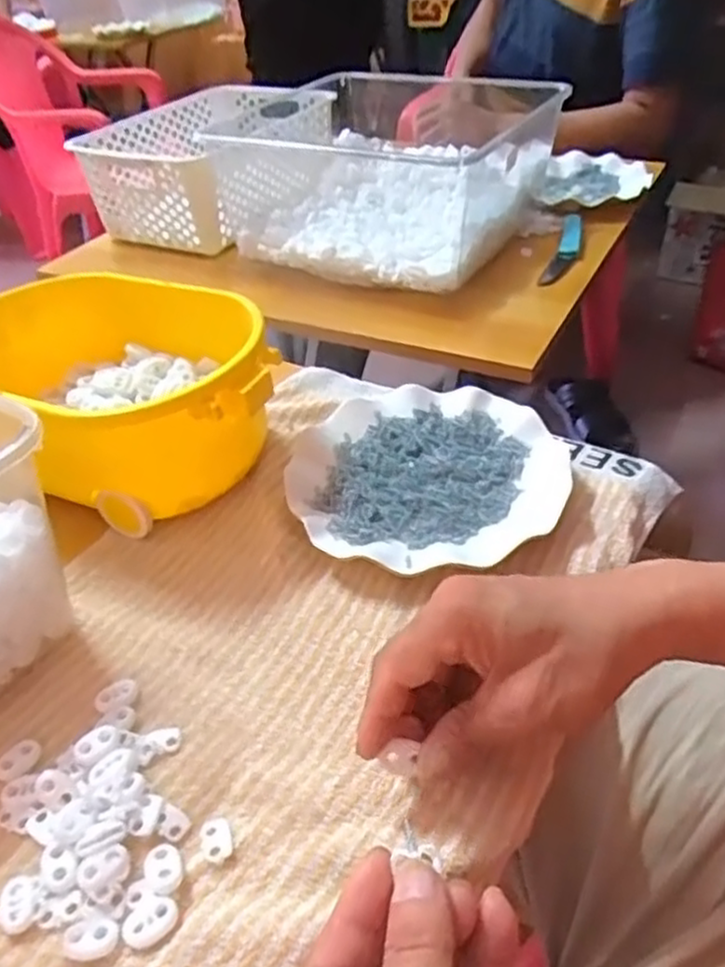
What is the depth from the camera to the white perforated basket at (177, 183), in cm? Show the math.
Opposite edges: (66, 147), (292, 92)
Real size parallel to the image plane ≈ 29.1 cm
Apparent size = √((292 − 66)² + (147 − 92)²) = 233 px
Focal length ≈ 730 px
Depth = focal length × real size / apparent size = 730 × 29.1 / 233 = 91.2 cm
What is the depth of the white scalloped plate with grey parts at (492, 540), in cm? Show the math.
Opposite edges: (283, 480), (572, 480)
Real size parallel to the image plane ≈ 19.5 cm
Apparent size = 572 − 283 = 289 px
Depth = focal length × real size / apparent size = 730 × 19.5 / 289 = 49.3 cm
